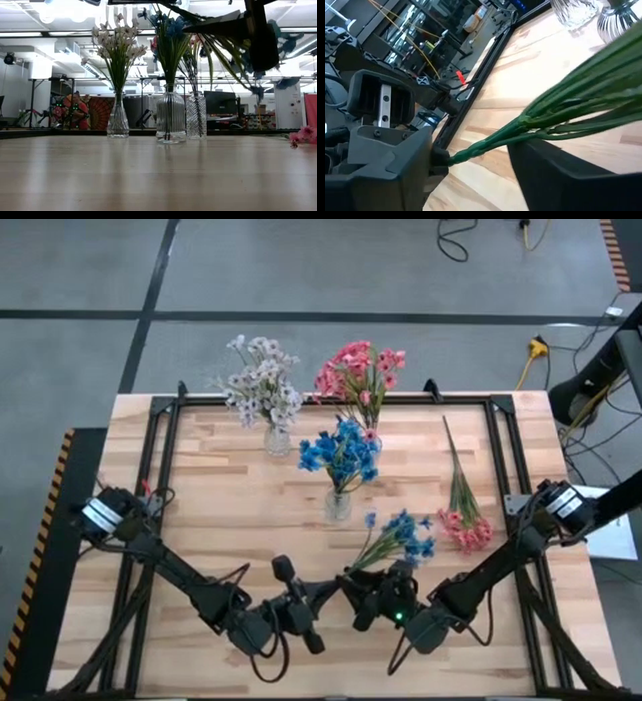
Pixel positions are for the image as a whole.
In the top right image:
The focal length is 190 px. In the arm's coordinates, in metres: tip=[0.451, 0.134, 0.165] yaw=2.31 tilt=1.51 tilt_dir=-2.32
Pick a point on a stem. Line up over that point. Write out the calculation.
Stem: pixel (505, 137)
Going straight down, the gripper lands at: (481, 141)
Offset right in the image: about 0.015 m
Offset up in the image: about -0.011 m (measured parallel to the ground, though from here the point appears above the landing spot)
Image right, in the arm's axes = (cos(yaw), sin(yaw)) = (cos(2.31), sin(2.31)) = (-0.674, 0.739)
Image up, in the arm's axes = (-sin(yaw), cos(yaw)) = (-0.739, -0.674)
Move = offset right * image right + offset up * image up = 0.015 * (-0.674, 0.739) + (-0.011) * (-0.739, -0.674) = (-0.002, 0.018) m
Goal = tip + move = (0.451, 0.134) + (-0.002, 0.018) = (0.449, 0.152) m
Distance to move = sqrt((-0.002)^2 + 0.018^2) = 0.018 m
Lined up before the move (within 0.02 m)? 0.018 < 0.02, so yes
